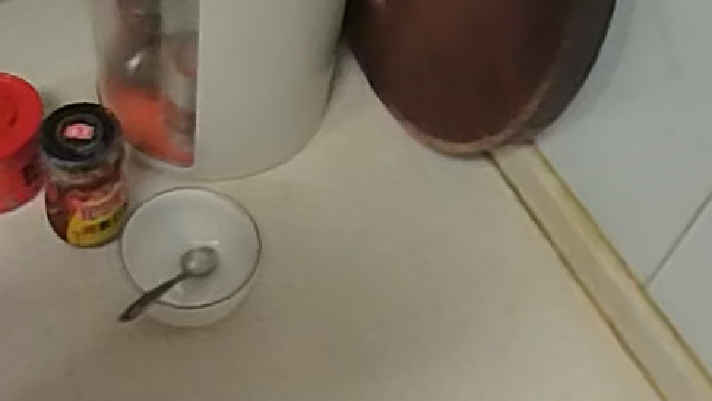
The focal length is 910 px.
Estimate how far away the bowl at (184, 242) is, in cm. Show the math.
Opposite edges: (119, 249), (262, 249)
True size parallel to the image plane ≈ 11.3 cm
Size in the image = 262 - 119 = 143 px
Depth = focal length · true size / size in the image = 910 · 11.3 / 143 = 71.9 cm
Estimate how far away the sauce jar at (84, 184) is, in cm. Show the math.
Opposite edges: (78, 102), (91, 248)
True size parallel to the image plane ≈ 11.6 cm
Size in the image = √((91 - 78)² + (248 - 102)²) = 147 px
Depth = focal length · true size / size in the image = 910 · 11.6 / 147 = 71.8 cm
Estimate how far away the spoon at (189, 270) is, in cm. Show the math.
Opposite edges: (119, 316), (218, 255)
True size parallel to the image plane ≈ 8.8 cm
Size in the image = √((218 - 119)² + (316 - 255)²) = 116 px
Depth = focal length · true size / size in the image = 910 · 8.8 / 116 = 69.0 cm
